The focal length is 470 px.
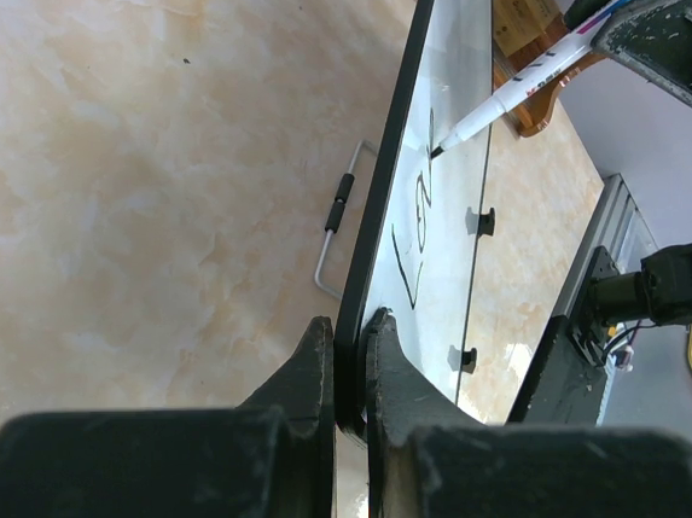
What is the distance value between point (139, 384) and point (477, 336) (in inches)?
12.57

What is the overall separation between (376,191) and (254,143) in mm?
231

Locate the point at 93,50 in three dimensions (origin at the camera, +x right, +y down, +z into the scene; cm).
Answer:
(-15.7, -13.0, 29.3)

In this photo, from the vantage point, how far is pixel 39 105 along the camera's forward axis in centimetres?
26.6

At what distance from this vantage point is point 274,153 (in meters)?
0.362

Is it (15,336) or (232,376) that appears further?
(232,376)

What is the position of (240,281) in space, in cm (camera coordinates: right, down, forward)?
(-7.1, 1.6, 31.8)

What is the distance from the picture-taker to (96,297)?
260 millimetres

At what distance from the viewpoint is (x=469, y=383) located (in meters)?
0.441

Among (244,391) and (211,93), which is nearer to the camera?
(244,391)

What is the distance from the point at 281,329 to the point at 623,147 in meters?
0.748

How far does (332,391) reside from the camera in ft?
0.285

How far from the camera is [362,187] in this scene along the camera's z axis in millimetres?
413

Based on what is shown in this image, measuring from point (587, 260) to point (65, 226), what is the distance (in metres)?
0.634

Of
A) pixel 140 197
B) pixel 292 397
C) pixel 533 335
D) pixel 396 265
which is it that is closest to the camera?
pixel 292 397

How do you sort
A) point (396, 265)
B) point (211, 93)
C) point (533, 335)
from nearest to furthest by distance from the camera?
point (396, 265), point (211, 93), point (533, 335)

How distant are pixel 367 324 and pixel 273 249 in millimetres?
221

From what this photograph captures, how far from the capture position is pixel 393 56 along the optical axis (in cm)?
49.0

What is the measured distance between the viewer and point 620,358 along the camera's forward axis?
64.4 centimetres

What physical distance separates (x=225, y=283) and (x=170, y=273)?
3.6 centimetres

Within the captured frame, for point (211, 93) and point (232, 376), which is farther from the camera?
point (211, 93)

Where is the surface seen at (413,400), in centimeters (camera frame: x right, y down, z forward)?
(1.2, 2.5, 8.2)

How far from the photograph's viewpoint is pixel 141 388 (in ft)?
0.863
